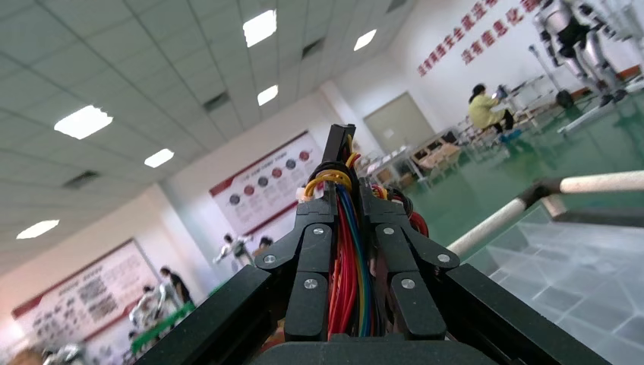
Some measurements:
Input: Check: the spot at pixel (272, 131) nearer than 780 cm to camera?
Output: yes
